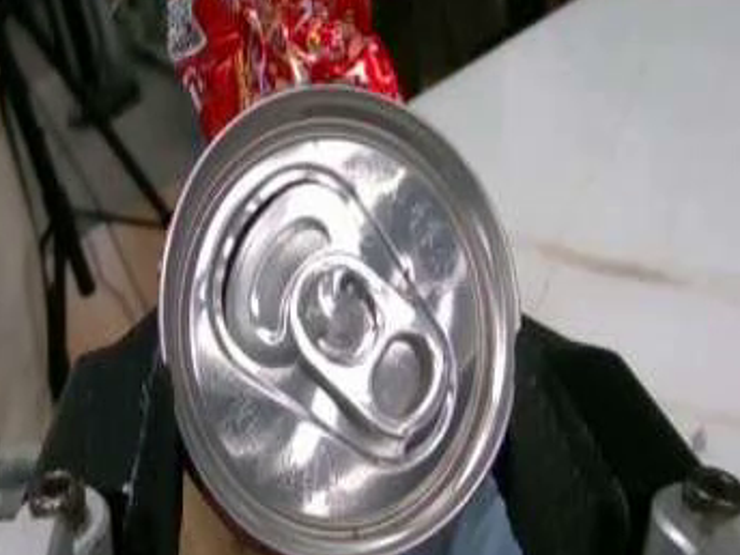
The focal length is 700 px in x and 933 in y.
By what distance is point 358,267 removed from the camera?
0.397 feet

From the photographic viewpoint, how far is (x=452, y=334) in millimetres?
122

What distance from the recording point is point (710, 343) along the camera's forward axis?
0.37 metres

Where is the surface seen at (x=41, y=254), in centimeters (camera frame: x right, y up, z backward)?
(-49.6, 2.8, -99.0)

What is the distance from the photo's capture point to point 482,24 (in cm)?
220.8

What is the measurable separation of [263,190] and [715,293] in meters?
0.33

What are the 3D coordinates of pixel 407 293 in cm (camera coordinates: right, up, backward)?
(0.6, -0.2, -12.3)

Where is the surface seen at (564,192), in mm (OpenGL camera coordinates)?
(125, 41, -491)

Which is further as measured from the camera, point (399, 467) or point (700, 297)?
point (700, 297)

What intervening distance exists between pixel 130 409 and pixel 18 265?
929 millimetres

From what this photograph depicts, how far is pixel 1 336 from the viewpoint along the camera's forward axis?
2.963ft

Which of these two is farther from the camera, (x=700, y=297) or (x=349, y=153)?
(x=700, y=297)

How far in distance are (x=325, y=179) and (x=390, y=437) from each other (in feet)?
0.12

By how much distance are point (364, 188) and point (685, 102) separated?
46.7 centimetres

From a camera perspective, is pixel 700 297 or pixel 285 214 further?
pixel 700 297

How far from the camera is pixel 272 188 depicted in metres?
0.12

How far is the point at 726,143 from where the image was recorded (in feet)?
1.60

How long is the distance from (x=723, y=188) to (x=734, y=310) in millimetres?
93

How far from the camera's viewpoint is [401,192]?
12.6 cm

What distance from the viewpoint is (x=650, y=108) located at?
53.8cm
